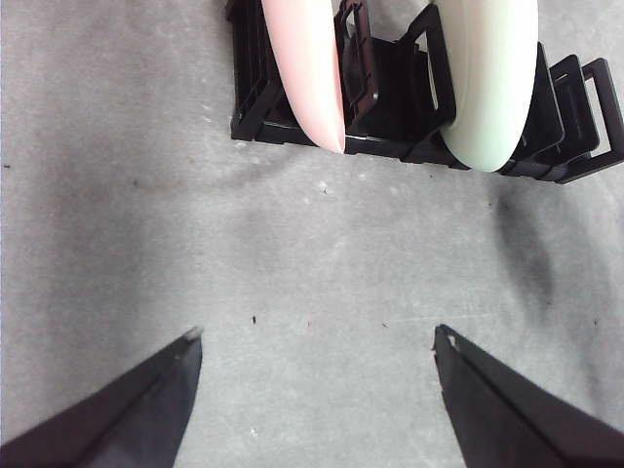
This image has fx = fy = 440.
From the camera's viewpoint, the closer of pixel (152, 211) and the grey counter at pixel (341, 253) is pixel (152, 211).
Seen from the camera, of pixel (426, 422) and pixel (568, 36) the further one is pixel (568, 36).
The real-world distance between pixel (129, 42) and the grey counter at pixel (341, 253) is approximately 0.223m.
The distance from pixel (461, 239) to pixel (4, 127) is 0.367m.
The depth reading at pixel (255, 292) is 0.319m.
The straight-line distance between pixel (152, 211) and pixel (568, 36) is 0.611m.
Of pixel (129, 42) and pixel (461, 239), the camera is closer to pixel (129, 42).
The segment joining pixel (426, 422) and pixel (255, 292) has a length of 0.174m.
